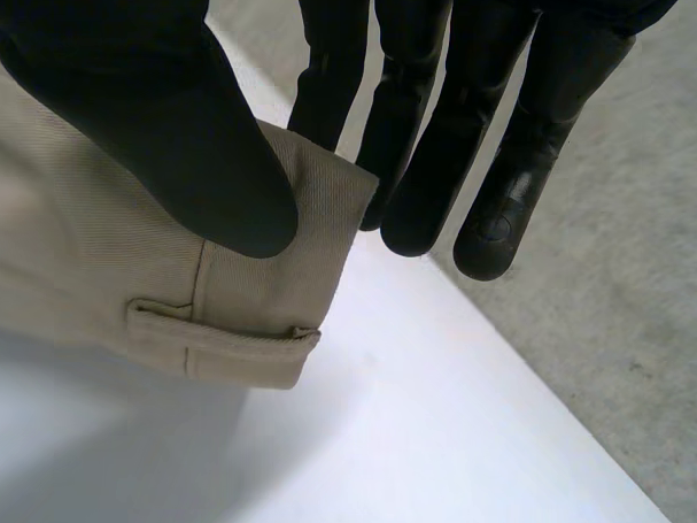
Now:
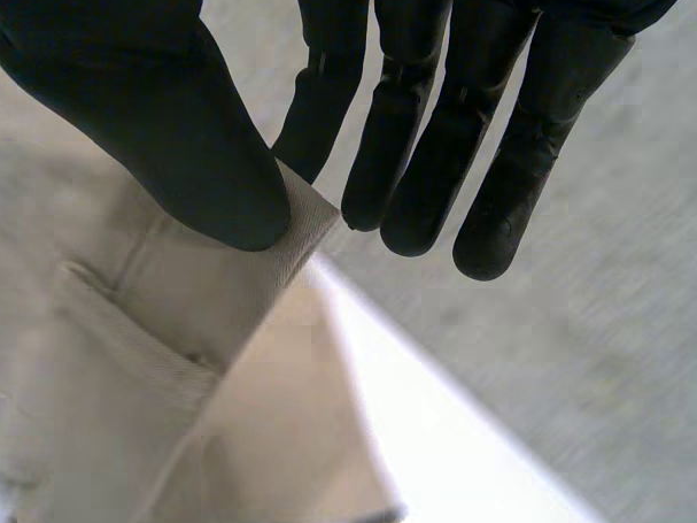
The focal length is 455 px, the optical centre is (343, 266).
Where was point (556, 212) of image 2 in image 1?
[628, 176]
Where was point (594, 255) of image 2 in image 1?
[662, 223]
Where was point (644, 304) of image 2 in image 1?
out of view
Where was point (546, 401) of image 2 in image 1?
[591, 362]
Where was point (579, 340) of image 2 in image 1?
[634, 306]
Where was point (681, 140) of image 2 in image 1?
out of view
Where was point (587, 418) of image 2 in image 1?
[631, 382]
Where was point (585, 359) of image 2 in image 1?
[637, 325]
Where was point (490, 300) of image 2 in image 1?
[548, 260]
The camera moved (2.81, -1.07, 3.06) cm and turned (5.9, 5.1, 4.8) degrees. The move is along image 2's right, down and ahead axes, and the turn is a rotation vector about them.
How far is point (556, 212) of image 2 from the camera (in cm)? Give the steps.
In image 1: (628, 176)
Lens distortion: small
Corrected for the turn = (628, 176) rotated by (-5.9, -5.1, -4.8) degrees = (564, 207)
Disparity in x = 564 - 556 = 8 px, too small to triangulate
Depth by eye ≈ 58.1 cm
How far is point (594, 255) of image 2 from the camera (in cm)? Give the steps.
In image 1: (662, 223)
Lens distortion: small
Corrected for the turn = (662, 223) rotated by (-5.9, -5.1, -4.8) degrees = (601, 248)
Disparity in x = 601 - 594 = 7 px, too small to triangulate
Depth by eye ≈ 56.7 cm
